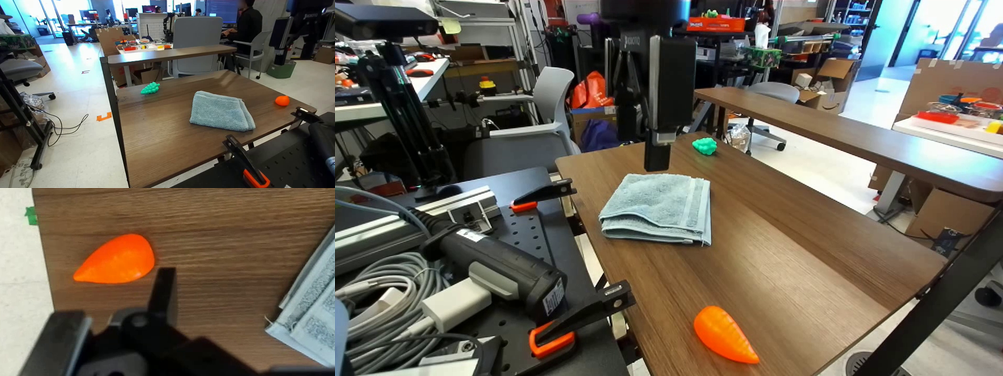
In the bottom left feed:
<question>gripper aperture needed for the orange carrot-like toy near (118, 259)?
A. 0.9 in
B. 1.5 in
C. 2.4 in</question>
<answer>B</answer>
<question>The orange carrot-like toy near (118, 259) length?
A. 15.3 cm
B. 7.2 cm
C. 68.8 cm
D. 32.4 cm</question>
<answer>B</answer>
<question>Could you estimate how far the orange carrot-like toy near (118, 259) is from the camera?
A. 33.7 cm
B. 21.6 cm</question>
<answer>A</answer>
